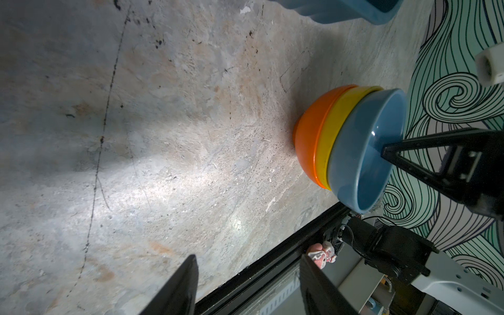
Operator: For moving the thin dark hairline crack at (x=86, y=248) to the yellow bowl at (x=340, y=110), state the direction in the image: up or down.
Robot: up
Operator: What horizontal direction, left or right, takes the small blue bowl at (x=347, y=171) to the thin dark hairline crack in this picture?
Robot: left
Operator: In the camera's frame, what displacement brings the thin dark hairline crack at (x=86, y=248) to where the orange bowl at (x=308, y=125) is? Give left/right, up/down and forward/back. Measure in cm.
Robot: right 18.3 cm, up 9.5 cm and forward 5.5 cm
